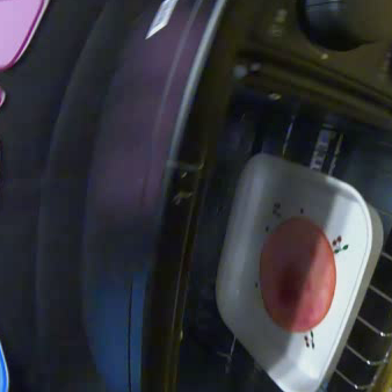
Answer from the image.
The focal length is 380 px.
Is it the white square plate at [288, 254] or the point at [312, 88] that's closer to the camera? The point at [312, 88], by the look of it.
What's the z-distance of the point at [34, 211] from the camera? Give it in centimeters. It's about 52 cm away.
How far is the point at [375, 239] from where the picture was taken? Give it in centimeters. About 18 cm.
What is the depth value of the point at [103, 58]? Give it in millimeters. I'd estimate 516 mm.
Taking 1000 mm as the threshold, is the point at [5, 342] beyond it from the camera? nope
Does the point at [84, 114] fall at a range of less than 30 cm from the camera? nope
